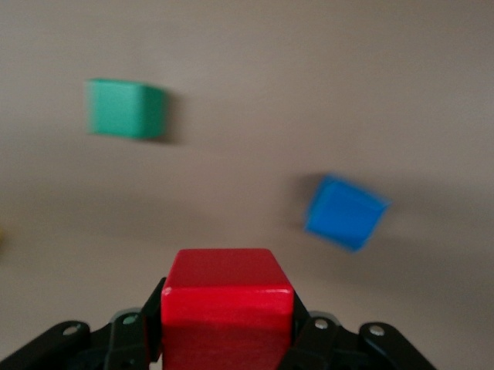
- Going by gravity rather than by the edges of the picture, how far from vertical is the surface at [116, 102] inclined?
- 87 degrees.
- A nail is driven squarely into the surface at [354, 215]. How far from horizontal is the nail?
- 88 degrees.
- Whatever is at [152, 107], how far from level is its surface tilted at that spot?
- 88 degrees.
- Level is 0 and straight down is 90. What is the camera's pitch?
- 74 degrees.
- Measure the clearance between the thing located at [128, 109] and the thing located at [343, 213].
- 164 mm.
